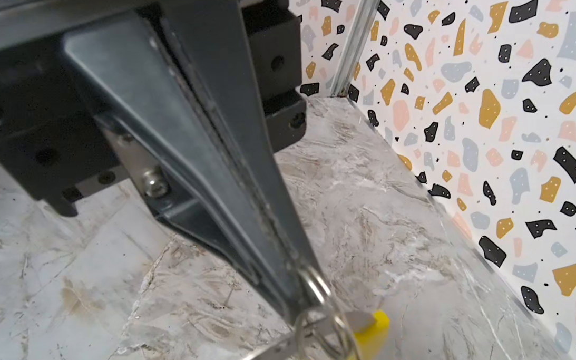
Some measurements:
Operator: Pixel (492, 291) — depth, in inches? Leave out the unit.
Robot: 21.9
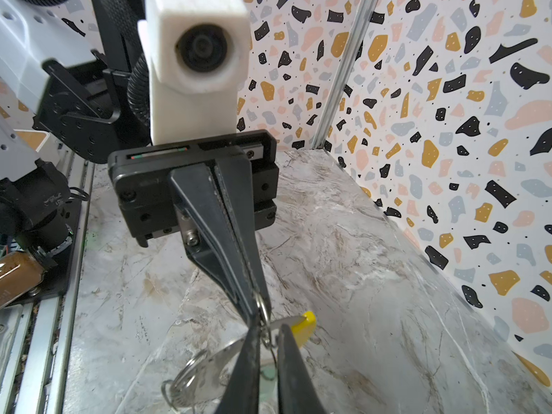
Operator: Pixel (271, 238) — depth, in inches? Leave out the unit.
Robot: 20.6
